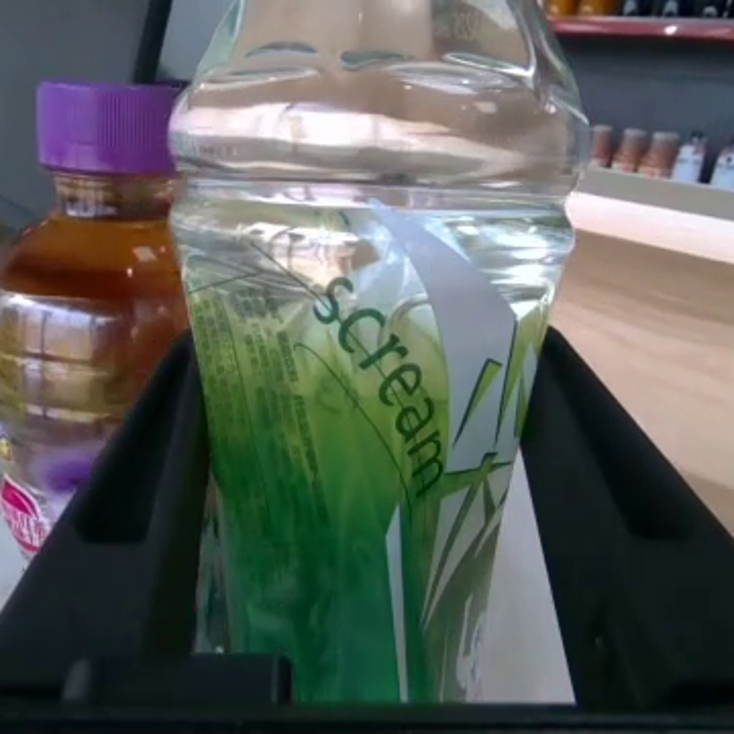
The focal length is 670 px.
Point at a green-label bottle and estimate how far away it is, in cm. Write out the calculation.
Pixel: (368, 408)
Endpoints: (196, 351), (539, 351)
Span in the image = 539 - 196 = 343 px
True span ≈ 5.0 cm
Distance = focal length * true span / span in the image = 670 * 5.0 / 343 = 9.8 cm
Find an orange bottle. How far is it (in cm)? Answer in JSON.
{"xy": [74, 408], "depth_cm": 13.0}
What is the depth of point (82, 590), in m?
0.072
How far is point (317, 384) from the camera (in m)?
0.090
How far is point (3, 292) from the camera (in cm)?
13.3
